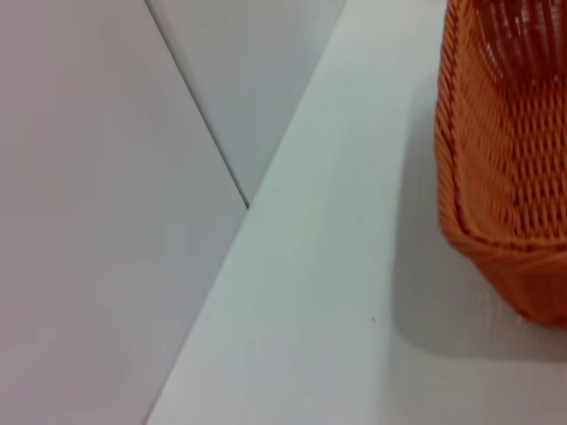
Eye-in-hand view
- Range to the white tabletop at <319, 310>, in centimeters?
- 35.7 cm
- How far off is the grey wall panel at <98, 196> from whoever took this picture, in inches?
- 11.8 in
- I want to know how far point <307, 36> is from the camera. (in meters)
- 0.544 m
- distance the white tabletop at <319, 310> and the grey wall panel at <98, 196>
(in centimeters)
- 15.7 cm
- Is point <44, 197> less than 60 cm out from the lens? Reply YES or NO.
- YES
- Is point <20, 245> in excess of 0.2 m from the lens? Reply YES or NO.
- YES
